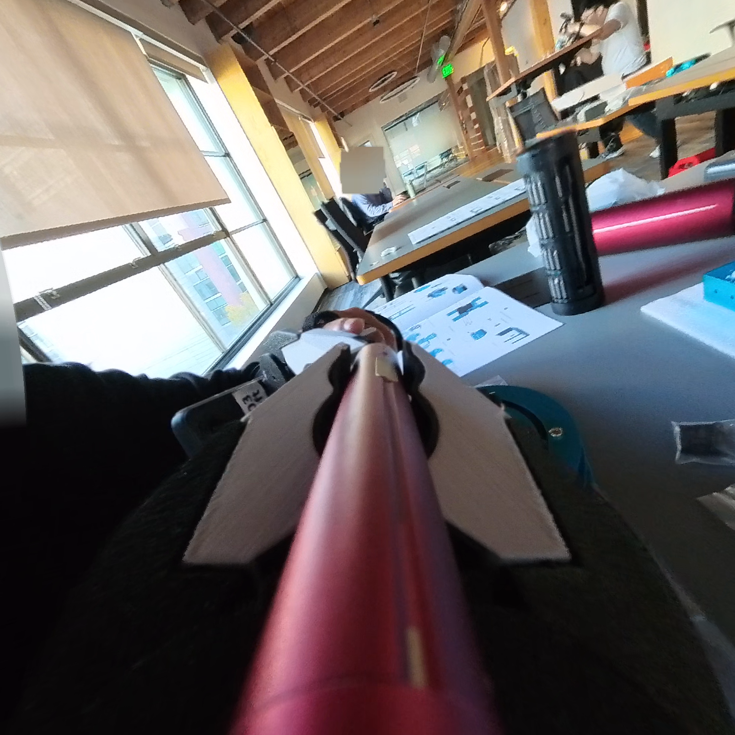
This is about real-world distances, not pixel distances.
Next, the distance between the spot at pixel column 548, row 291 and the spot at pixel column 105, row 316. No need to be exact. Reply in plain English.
The straight-line distance between the spot at pixel column 548, row 291 and the spot at pixel column 105, row 316 is 2.5 meters.
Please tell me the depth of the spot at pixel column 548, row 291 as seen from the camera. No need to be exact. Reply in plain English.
The range from the camera to the spot at pixel column 548, row 291 is 0.5 meters.
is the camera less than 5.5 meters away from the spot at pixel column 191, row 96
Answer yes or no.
Yes
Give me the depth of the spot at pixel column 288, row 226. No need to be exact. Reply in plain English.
From the lens, the spot at pixel column 288, row 226 is about 4.9 meters away.
